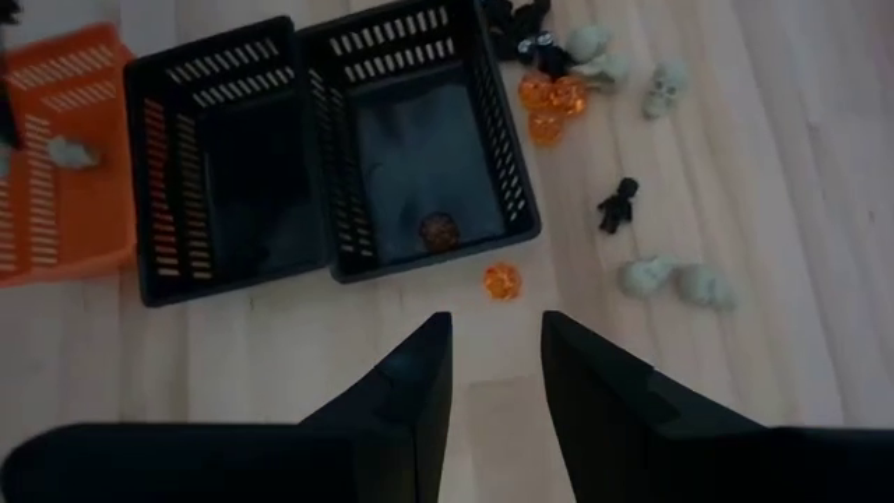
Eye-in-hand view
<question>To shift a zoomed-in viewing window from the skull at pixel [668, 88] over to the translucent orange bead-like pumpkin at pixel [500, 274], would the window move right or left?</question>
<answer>Left.</answer>
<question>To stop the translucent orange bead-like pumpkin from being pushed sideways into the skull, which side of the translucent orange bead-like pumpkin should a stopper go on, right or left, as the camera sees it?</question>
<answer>Right.</answer>
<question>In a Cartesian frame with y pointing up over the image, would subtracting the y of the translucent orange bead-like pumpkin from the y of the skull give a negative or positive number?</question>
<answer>Positive.</answer>
